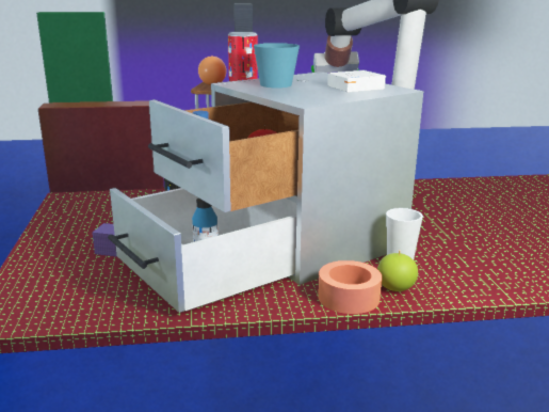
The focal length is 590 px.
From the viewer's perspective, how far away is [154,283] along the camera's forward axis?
1.06m

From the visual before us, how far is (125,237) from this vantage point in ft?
3.66

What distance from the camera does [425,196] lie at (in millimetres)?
1584

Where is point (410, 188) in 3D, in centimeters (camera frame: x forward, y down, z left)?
(123.2, -3.6, -28.2)

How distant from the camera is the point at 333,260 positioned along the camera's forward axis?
115.7cm

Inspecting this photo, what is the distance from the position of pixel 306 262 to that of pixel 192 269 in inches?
9.20

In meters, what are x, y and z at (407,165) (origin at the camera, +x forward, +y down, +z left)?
(1.205, -0.081, -0.269)

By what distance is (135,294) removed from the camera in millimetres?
1083

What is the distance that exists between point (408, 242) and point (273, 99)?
0.37 m

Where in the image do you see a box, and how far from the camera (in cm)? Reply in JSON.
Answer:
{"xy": [356, 81], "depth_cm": 115.5}

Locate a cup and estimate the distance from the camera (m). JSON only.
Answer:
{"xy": [276, 63], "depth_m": 1.168}

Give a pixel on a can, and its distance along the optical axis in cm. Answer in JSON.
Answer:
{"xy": [242, 56], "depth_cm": 134.3}

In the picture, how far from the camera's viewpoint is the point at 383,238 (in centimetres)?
122.8

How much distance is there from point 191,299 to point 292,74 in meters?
0.50

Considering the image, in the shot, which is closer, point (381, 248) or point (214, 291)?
point (214, 291)

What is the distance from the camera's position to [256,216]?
1.30 metres

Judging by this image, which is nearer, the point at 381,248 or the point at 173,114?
the point at 173,114

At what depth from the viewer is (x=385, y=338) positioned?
248.3 cm

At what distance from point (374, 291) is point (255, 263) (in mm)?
217
